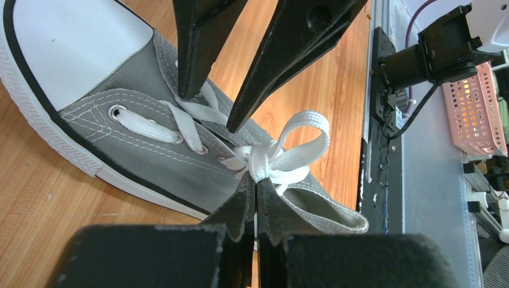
Moving forward 0.066 m along where it's aimed, does the hand stay short of the sneaker?
A. Yes
B. No

B

Looking at the gripper, is the sneaker off to its left or its right?
A. left
B. right

A

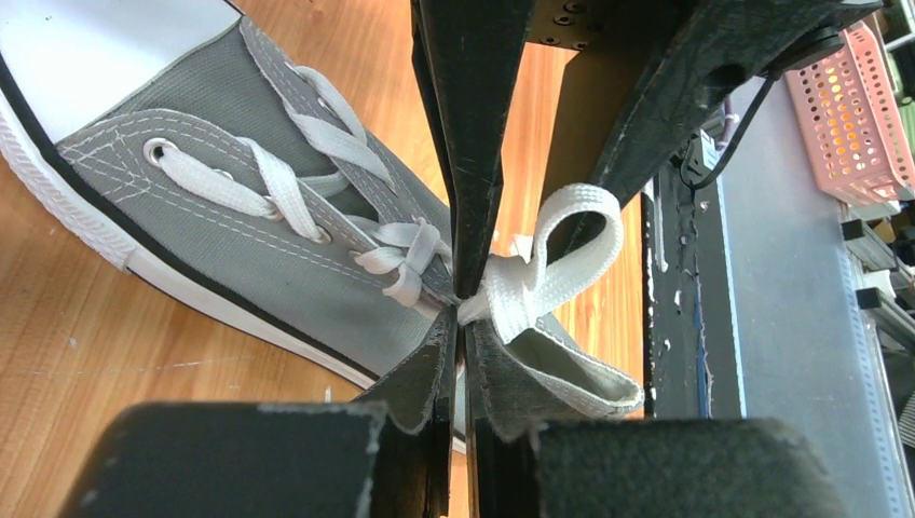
Moving forward 0.01 m along where it's aimed, does the hand stay short of the sneaker seen at <201, 159>?
A. No
B. Yes

B

Looking at the gripper, is the sneaker seen at <201, 159> off to its left or its right?
A. right
B. left

B

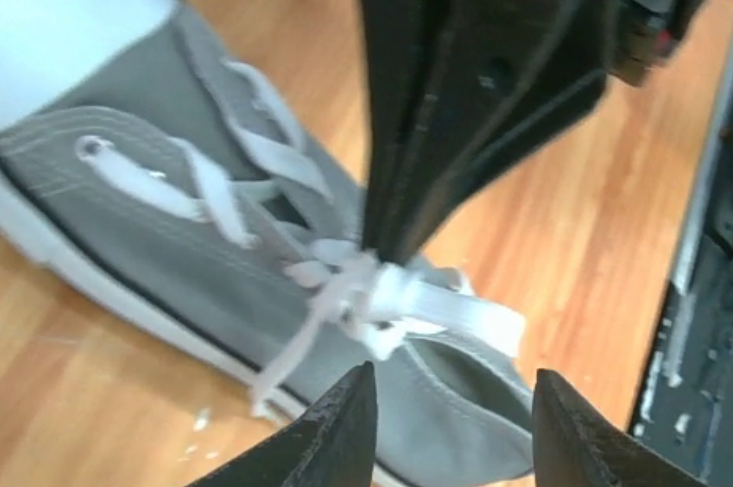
Moving forward 0.1 m along where it's aimed, does the hand stay short of the sneaker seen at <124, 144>?
A. No
B. Yes

A

Looking at the gripper, is the sneaker off to its left or its right?
A. left
B. right

A

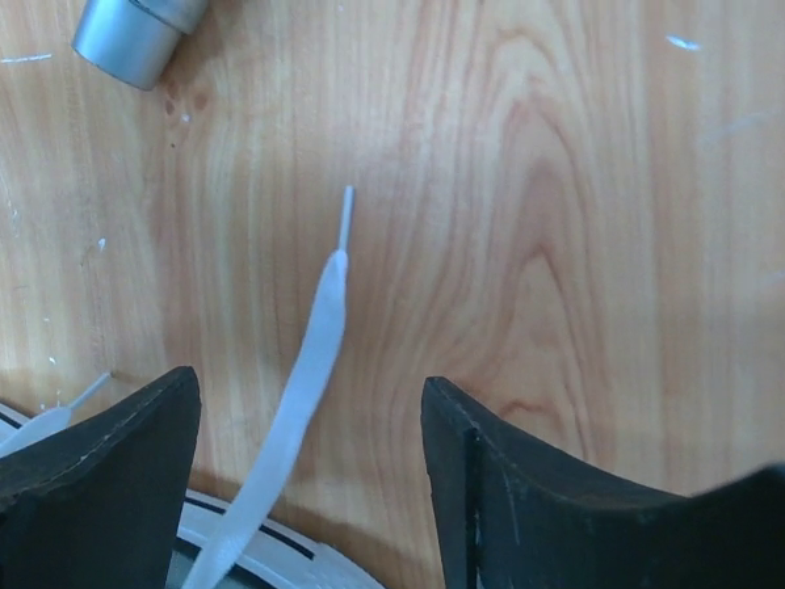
Moving forward 0.048 m along where it's aimed, does the hand stay short of the metal cylinder?
A. Yes
B. No

A

Looking at the gripper, is the metal cylinder off to its left or its right?
A. left
B. right

A

